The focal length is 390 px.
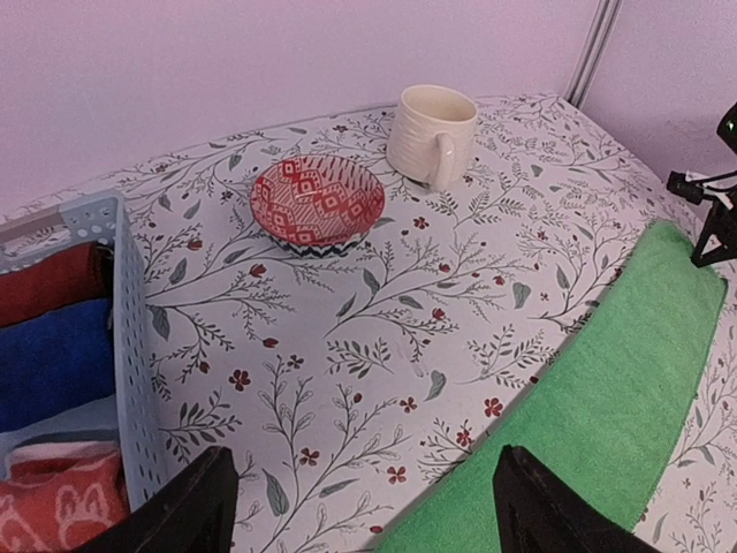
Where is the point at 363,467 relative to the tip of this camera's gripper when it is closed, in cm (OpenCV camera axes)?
(-0.1, 8.5, 15.8)

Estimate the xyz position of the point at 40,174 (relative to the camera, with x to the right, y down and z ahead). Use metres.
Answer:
(-0.403, -0.120, 0.364)

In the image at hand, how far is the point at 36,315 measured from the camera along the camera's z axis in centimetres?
23.5

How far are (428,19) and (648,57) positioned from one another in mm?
440

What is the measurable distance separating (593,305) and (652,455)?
0.164 meters

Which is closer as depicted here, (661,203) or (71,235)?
(71,235)

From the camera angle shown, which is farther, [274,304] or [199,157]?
[199,157]

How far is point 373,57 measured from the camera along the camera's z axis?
478 millimetres

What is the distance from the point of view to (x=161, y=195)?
0.398 metres

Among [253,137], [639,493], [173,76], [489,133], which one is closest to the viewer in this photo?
[639,493]

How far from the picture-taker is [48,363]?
0.205 metres

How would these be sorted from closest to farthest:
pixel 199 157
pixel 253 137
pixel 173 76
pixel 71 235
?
1. pixel 71 235
2. pixel 173 76
3. pixel 199 157
4. pixel 253 137

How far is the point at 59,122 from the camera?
336 millimetres

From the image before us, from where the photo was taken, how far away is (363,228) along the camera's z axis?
13.38 inches

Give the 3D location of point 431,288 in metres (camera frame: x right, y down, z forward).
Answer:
(0.060, 0.016, 0.353)

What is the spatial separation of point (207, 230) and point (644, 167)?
69.0 cm

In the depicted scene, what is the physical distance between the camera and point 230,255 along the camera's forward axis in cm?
35.5

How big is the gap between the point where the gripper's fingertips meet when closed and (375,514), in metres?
0.177

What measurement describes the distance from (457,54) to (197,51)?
0.378m

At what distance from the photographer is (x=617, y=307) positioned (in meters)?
0.357

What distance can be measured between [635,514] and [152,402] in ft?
1.285

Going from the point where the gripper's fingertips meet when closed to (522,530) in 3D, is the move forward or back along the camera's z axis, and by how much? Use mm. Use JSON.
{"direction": "back", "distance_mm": 18}

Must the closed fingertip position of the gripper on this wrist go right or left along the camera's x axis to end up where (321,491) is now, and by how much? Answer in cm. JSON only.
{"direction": "left", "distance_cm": 2.9}

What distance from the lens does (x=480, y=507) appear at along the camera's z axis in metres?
0.235

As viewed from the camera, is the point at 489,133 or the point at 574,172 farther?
the point at 489,133

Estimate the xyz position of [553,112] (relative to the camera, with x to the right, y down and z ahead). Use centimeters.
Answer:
(34.7, -29.1, 62.6)

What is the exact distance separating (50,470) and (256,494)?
156mm
